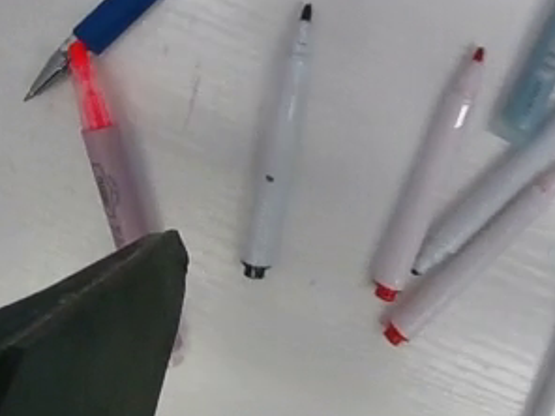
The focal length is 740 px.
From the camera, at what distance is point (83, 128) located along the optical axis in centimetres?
22.8

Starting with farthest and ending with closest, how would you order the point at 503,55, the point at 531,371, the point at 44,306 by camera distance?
the point at 531,371 > the point at 503,55 > the point at 44,306

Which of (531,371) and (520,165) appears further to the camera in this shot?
(531,371)

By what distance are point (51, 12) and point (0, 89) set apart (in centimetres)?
2.8

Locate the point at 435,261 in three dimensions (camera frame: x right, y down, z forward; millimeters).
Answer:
(53, 18, 240)

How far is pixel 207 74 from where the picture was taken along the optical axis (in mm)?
230

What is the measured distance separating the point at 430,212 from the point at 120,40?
0.11 m

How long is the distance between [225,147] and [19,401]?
0.15 m

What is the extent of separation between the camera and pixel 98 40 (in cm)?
22.3

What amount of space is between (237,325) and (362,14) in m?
0.11

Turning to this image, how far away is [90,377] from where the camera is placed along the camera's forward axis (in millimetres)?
115

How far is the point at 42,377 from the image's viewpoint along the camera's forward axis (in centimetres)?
10.1

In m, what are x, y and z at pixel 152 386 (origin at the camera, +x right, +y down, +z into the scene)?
(-0.022, 0.032, 0.140)

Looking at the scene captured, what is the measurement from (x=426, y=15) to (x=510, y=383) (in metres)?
0.13

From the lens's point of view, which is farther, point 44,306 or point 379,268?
point 379,268

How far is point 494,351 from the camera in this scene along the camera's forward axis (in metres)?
0.25

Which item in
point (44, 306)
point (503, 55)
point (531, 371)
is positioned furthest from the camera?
point (531, 371)

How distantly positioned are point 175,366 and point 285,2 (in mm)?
124

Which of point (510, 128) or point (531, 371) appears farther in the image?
point (531, 371)

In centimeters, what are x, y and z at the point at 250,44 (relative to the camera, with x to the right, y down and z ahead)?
(-0.8, -5.1, 22.8)

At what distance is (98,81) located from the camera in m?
0.23

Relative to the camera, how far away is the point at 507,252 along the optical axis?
0.24m

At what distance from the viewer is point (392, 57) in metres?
0.23
